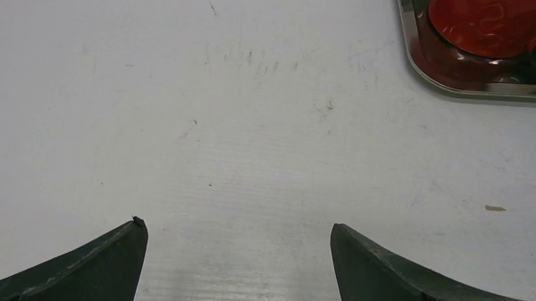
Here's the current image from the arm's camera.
how much to nudge the hand left or right for the metal tray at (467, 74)
1) 17cm right
2) 17cm left
1) 17cm right

How far forward along the approach axis does the red mug sit relative to the gripper's fingertips?
1) 11cm
2) 18cm
3) 7cm
4) 5cm
2) 18cm

So is the red mug left of the fingers, or right of them?
1) right
2) left
1) right

Advance the TCP 30cm along its approach direction: would it remain short of the metal tray?
1) Yes
2) No
2) No

